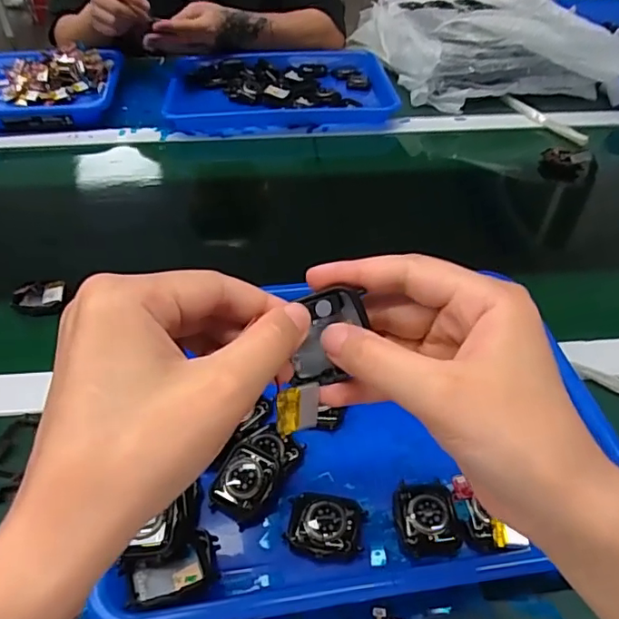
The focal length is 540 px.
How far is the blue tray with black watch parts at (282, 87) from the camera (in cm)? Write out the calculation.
Opposite edges: (163, 105), (399, 95)
True span ≈ 35.1 cm
Apparent span = sqrt((399 - 163)^2 + (105 - 95)^2) = 236 px
Depth = focal length * true span / apparent span = 540 * 35.1 / 236 = 80.3 cm
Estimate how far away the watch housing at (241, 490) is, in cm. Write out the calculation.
Opposite edges: (263, 451), (228, 517)
True span ≈ 4.7 cm
Apparent span = sqrt((263 - 228)^2 + (517 - 451)^2) = 75 px
Depth = focal length * true span / apparent span = 540 * 4.7 / 75 = 33.8 cm
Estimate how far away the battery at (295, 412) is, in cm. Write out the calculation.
Opposite edges: (291, 386), (291, 434)
True span ≈ 1.9 cm
Apparent span = 434 - 386 = 48 px
Depth = focal length * true span / apparent span = 540 * 1.9 / 48 = 21.4 cm
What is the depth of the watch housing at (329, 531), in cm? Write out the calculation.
Opposite edges: (287, 527), (362, 527)
True span ≈ 4.5 cm
Apparent span = 362 - 287 = 75 px
Depth = focal length * true span / apparent span = 540 * 4.5 / 75 = 32.4 cm
